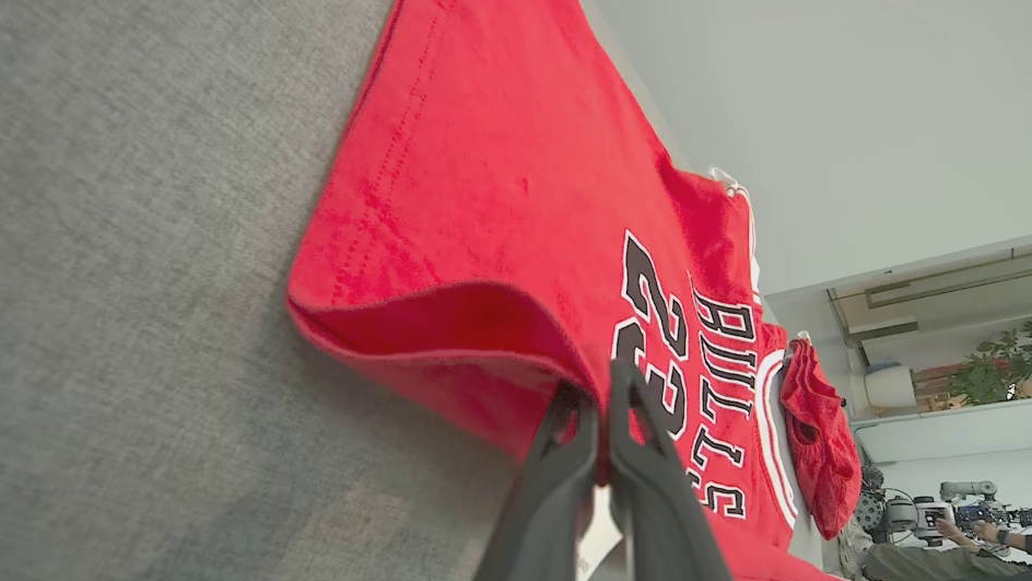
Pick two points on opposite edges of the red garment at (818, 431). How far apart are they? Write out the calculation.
Real size ~ 18.6 cm
Edges: (796, 341), (842, 526)
Size in pixels = sqrt((842 - 796)**2 + (526 - 341)**2) = 191 px
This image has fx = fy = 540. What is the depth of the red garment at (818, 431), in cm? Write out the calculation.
Depth = focal length * real size / size in pixels = 540 * 18.6 / 191 = 52.6 cm
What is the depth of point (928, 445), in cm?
308.0
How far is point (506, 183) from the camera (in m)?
0.195
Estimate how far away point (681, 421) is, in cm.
28.2
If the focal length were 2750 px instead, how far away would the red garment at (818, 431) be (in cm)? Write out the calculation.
Depth = focal length * real size / size in pixels = 2750 * 18.6 / 191 = 267.8 cm
